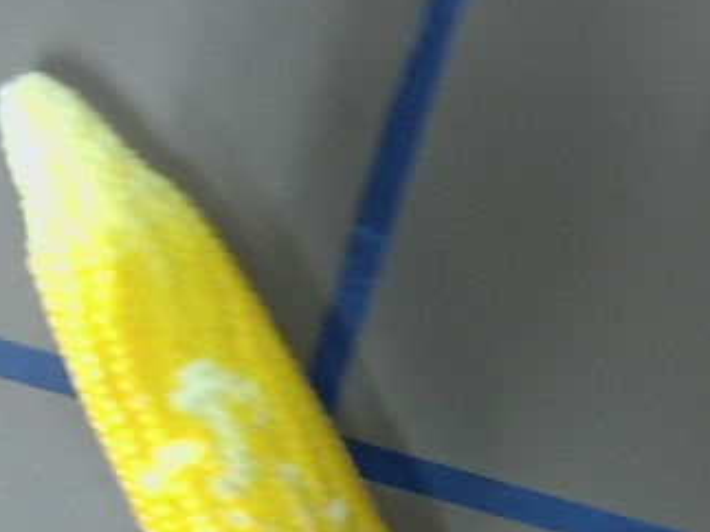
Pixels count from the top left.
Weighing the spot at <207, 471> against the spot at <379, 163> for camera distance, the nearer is the spot at <207, 471>.
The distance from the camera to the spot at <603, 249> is 10.3 inches.
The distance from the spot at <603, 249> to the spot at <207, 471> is 4.6 inches.
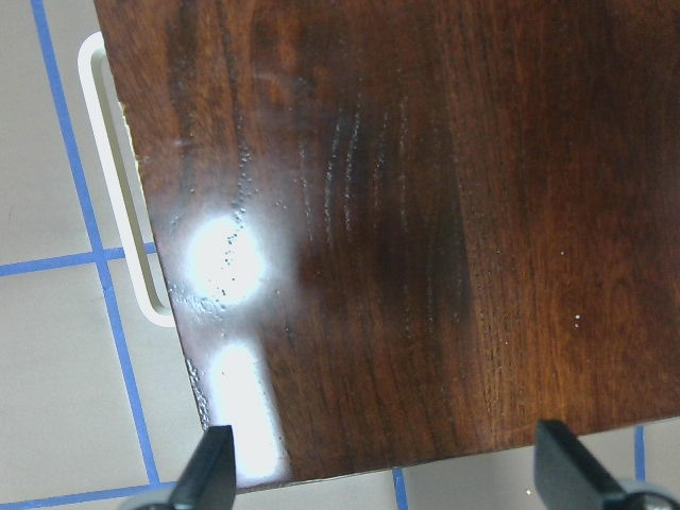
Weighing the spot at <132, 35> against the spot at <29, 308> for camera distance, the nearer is the spot at <132, 35>.
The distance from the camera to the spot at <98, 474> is 19.3 inches.
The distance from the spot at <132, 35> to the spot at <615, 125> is 8.9 inches.
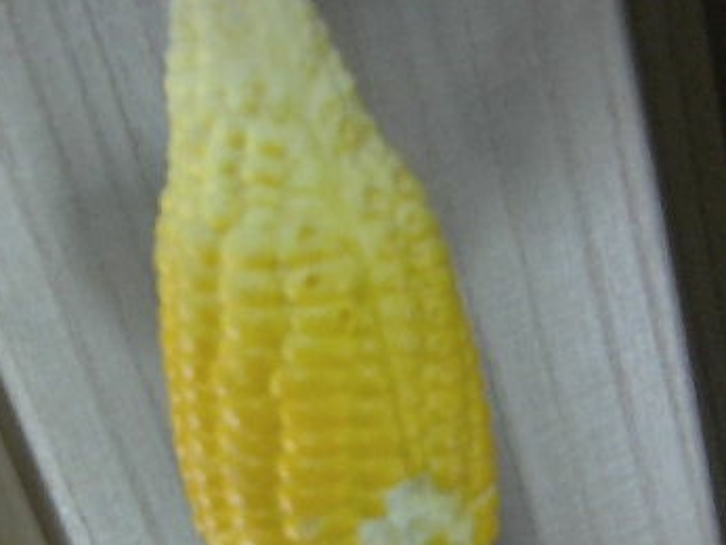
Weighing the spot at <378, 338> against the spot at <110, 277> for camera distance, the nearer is the spot at <378, 338>.
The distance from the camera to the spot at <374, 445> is 4.8 inches.
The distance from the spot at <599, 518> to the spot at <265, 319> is 5.3 inches.
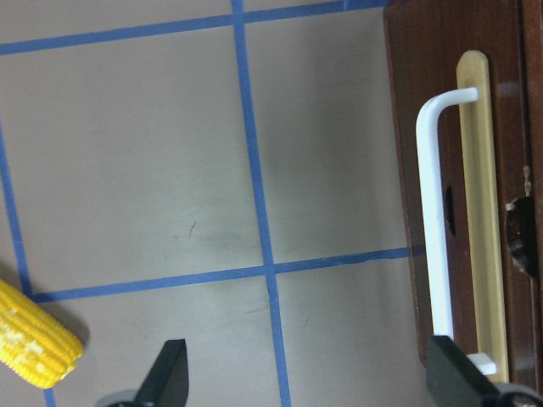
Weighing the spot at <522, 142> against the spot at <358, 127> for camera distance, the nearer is the spot at <522, 142>.
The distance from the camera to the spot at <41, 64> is 14.5 inches.
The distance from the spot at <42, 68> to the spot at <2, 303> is 8.7 inches.
